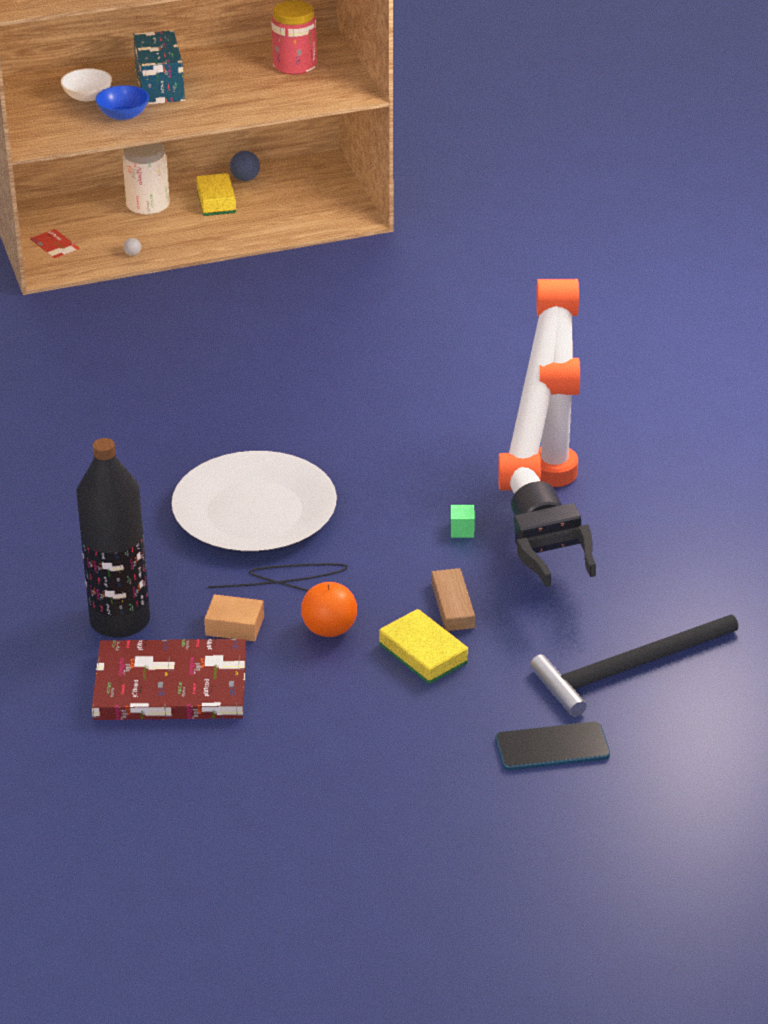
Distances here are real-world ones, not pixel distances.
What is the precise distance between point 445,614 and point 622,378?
70.4cm

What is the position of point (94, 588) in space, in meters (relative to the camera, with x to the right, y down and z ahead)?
(-0.411, 0.109, 3.396)

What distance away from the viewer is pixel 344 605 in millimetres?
3398

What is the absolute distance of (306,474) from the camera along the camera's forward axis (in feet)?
12.21

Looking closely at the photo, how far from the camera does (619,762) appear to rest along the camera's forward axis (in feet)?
10.60

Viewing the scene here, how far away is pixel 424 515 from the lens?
3665 mm

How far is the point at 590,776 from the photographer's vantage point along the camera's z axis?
3.21m

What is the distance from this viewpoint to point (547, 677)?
3.33m

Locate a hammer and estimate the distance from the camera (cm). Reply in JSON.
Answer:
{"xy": [623, 662], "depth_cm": 335.9}

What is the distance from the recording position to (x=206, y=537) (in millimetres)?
3594

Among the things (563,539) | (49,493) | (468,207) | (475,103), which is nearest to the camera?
(563,539)

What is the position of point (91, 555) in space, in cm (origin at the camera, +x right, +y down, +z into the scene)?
(-41.1, 6.1, 335.9)

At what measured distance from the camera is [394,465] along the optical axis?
376.7cm

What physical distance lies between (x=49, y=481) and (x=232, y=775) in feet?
2.41

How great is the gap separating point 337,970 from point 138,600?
2.332 feet

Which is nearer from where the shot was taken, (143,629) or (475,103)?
(143,629)

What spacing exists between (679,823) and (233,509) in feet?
3.00

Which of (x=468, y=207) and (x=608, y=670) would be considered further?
(x=468, y=207)
